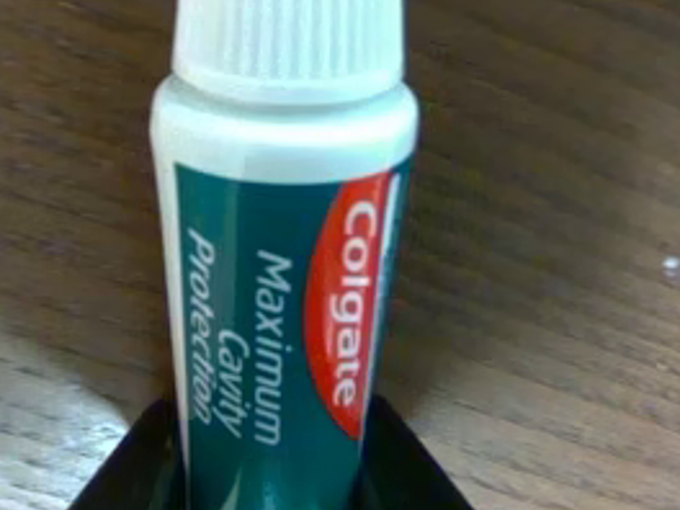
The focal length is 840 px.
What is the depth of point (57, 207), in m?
0.086
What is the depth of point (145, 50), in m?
0.081
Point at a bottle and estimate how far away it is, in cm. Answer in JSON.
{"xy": [282, 104], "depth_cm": 6.5}
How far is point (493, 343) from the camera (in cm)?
9.3
